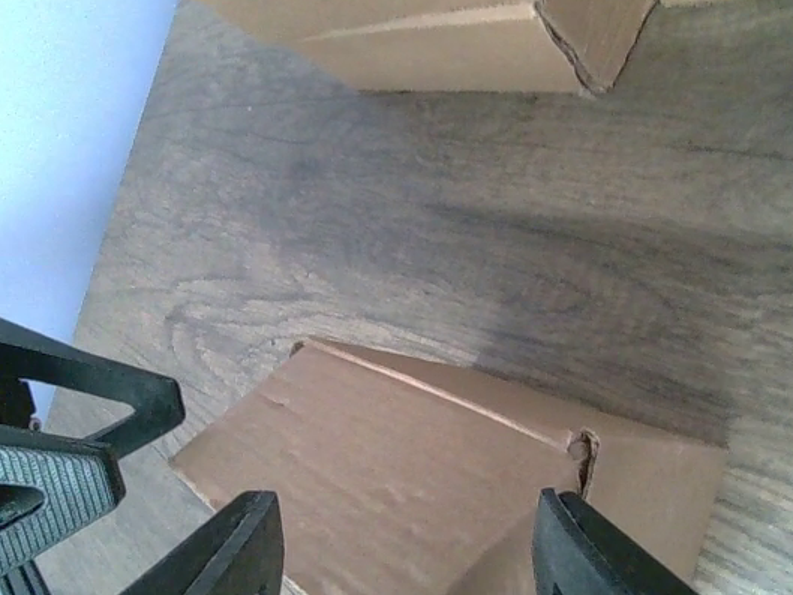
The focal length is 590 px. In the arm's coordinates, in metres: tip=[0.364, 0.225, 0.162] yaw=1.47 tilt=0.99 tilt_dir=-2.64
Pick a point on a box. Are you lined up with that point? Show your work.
Box: pixel (390, 21)
Going straight down, the gripper lands at: (502, 522)
Gap right in the image: about -0.078 m
Gap up in the image: about 0.215 m
Image right, in the arm's axes = (cos(yaw), sin(yaw)) = (cos(1.47), sin(1.47)) = (0.101, 0.995)
Image up, in the arm's axes = (-sin(yaw), cos(yaw)) = (-0.995, 0.101)
Move = gap right * image right + gap up * image up = -0.078 * (0.101, 0.995) + 0.215 * (-0.995, 0.101) = (-0.222, -0.056) m
New position = tip + move = (0.364, 0.225) + (-0.222, -0.056) = (0.142, 0.169) m
Distance to move = sqrt((-0.222)^2 + (-0.056)^2) = 0.229 m
Lined up (within 0.02 m)? 0.229 >= 0.02, so no
